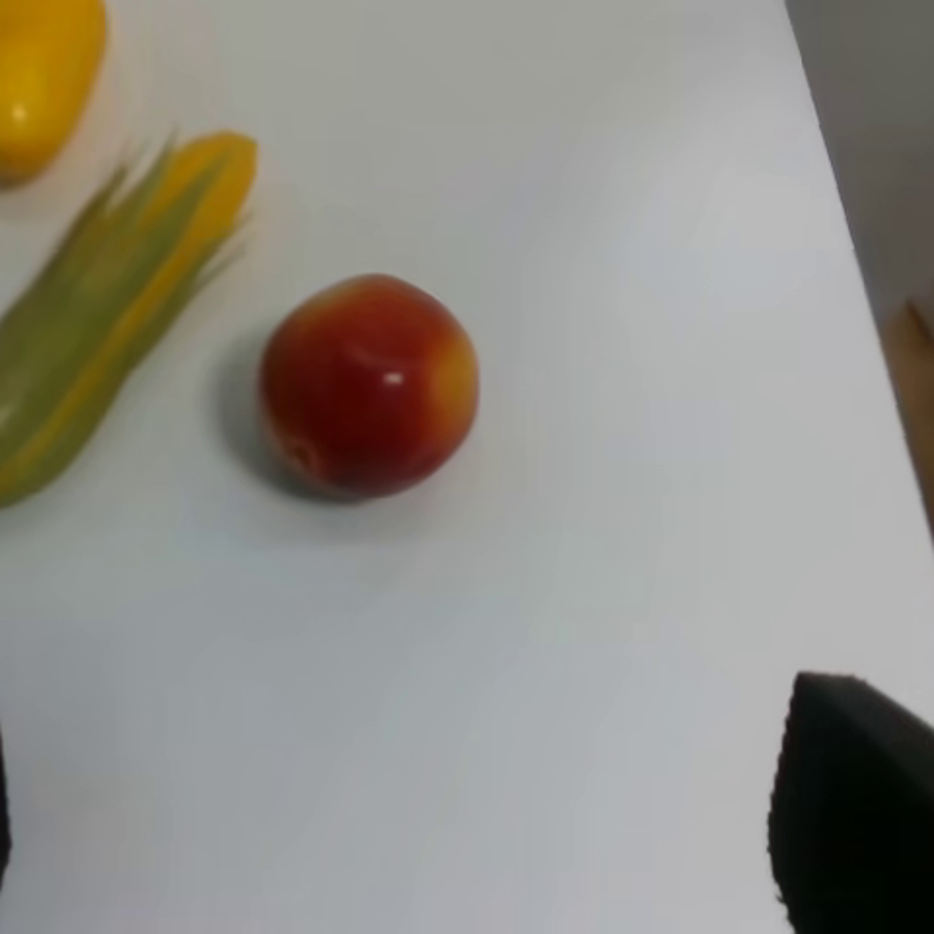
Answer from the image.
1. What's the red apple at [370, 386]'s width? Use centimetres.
Around 7.8 centimetres
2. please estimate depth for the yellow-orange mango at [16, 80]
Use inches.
Around 18.1 inches
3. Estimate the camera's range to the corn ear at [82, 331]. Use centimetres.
Around 42.5 centimetres
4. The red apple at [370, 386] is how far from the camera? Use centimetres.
Around 39.0 centimetres
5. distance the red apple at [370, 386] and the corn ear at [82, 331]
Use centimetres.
Around 11.0 centimetres
